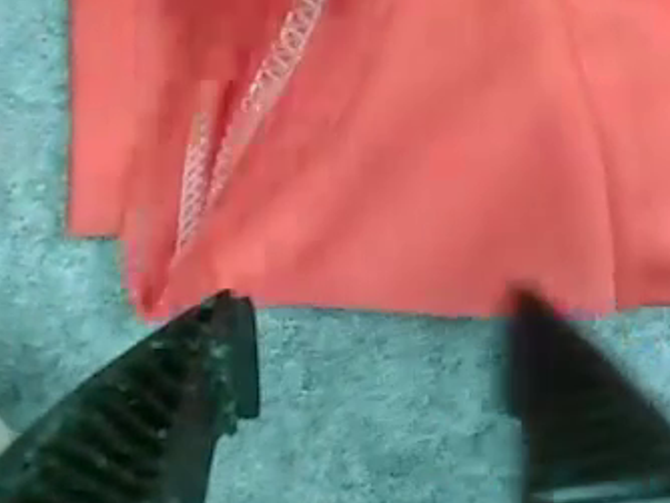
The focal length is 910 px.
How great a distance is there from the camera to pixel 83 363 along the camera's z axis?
190 millimetres

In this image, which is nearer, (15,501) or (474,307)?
(15,501)

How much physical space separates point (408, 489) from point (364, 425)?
0.93 inches

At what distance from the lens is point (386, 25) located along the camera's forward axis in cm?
16.8

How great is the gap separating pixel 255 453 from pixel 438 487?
0.160ft

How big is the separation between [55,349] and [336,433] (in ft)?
0.220

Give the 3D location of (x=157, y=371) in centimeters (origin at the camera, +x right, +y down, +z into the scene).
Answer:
(-2.2, 1.5, 11.4)

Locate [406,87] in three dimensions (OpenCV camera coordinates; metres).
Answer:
(0.013, -0.031, 0.170)

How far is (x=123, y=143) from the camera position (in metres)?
0.174

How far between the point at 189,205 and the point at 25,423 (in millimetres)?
61

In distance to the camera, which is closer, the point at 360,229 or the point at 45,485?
the point at 45,485

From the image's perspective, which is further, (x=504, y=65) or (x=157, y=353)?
(x=504, y=65)

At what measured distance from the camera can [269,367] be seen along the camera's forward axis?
0.663ft

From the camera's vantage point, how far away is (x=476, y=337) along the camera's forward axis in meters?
0.213

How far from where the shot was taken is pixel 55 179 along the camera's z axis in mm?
174

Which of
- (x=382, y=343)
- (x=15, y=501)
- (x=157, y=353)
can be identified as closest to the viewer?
(x=15, y=501)

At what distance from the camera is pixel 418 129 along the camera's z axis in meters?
0.172

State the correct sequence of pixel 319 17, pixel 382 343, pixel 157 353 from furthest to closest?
1. pixel 382 343
2. pixel 319 17
3. pixel 157 353

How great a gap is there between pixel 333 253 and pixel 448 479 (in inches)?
3.18

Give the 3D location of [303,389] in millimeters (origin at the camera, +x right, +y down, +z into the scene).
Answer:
(-7, 31, 206)

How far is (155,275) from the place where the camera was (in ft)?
0.591

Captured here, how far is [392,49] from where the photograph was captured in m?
0.168

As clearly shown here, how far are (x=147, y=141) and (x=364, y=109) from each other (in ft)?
0.139
